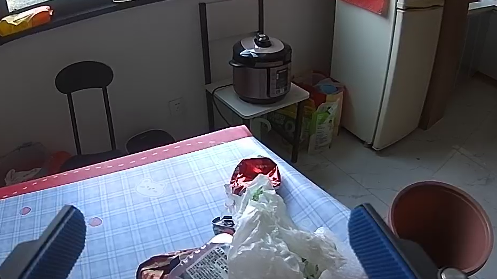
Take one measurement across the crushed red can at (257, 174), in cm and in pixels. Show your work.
Actual size ≈ 9.5 cm
Edges: (231, 178), (278, 171)
Size in pixels = sqrt((278 - 231)^2 + (178 - 171)^2) = 48 px
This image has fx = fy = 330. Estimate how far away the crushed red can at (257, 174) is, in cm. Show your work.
Distance from the camera = focal length * actual size / size in pixels = 330 * 9.5 / 48 = 65.3 cm
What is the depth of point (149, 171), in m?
0.713
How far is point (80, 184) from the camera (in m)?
0.681
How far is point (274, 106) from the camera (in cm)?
148.6
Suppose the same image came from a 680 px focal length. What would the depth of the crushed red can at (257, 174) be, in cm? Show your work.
Distance from the camera = focal length * actual size / size in pixels = 680 * 9.5 / 48 = 134.6 cm
